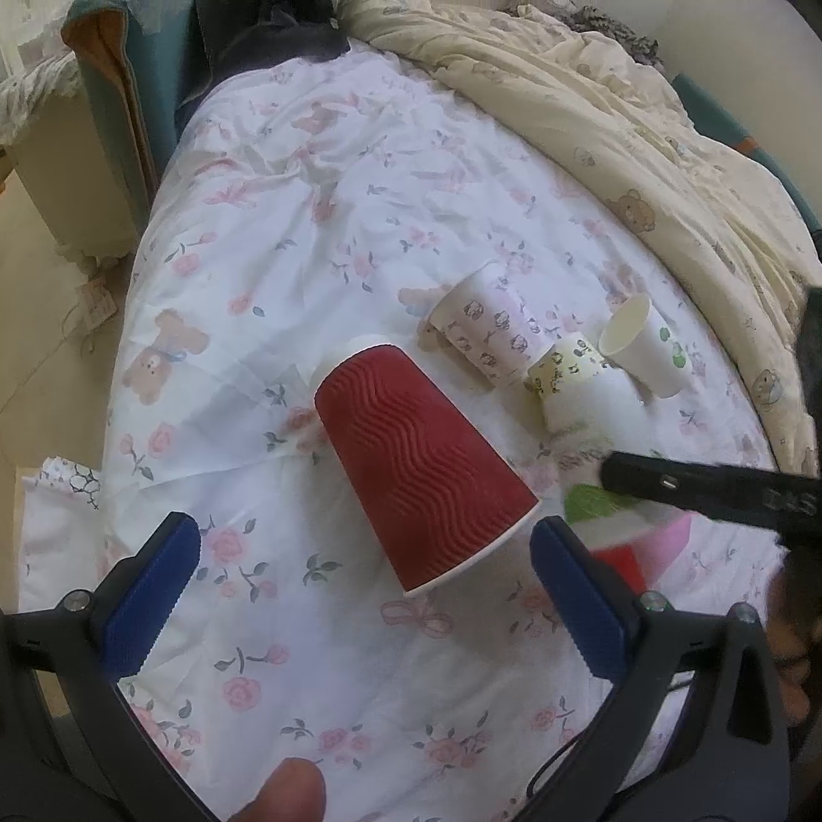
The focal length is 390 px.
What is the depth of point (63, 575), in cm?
42.9
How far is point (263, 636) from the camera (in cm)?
18.1
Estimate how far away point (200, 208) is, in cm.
27.4
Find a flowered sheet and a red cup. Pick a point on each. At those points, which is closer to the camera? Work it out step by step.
Flowered sheet: at (324, 198), depth ≈ 30.6 cm
Red cup: at (441, 501), depth ≈ 16.5 cm
Compare the depths: 16.5 < 30.6
Closer to the camera: red cup
